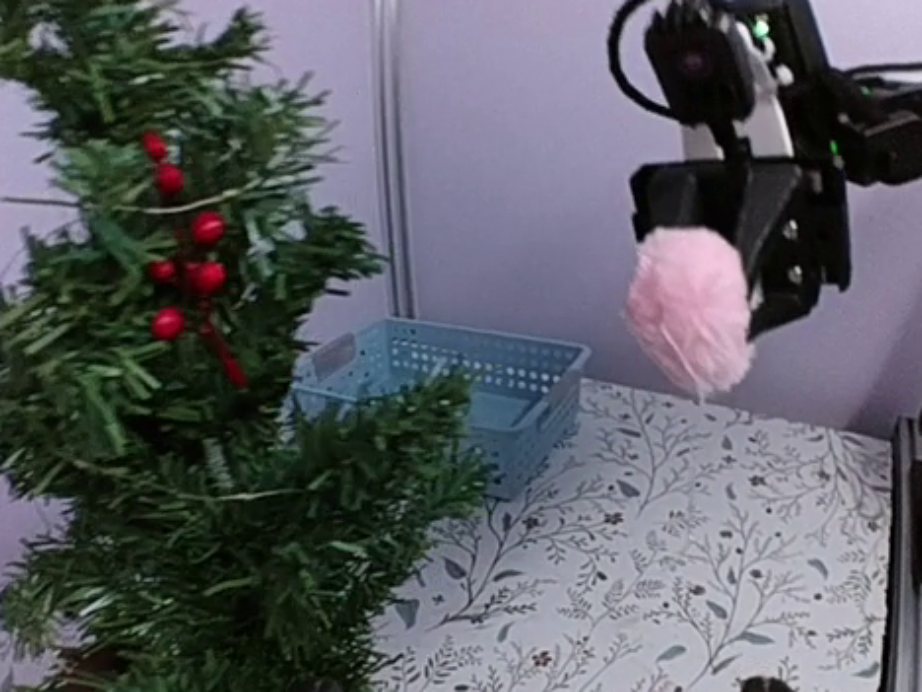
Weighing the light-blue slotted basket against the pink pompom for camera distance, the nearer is the pink pompom.
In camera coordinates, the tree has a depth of 21.6 centimetres.
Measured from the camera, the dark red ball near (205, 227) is 15.7 centimetres away.
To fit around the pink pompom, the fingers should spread 4.2 centimetres.
